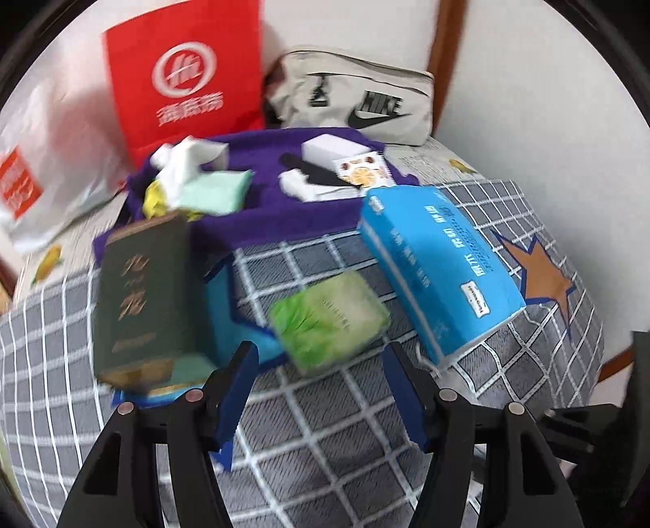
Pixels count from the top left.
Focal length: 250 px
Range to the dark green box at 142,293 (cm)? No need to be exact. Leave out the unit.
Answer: 12
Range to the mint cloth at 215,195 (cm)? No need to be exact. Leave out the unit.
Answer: 21
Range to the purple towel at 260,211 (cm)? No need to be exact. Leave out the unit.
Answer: 21
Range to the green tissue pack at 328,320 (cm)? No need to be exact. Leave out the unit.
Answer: 17
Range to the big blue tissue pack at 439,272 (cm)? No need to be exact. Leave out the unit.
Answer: 16
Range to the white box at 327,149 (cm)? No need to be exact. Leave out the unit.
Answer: 30
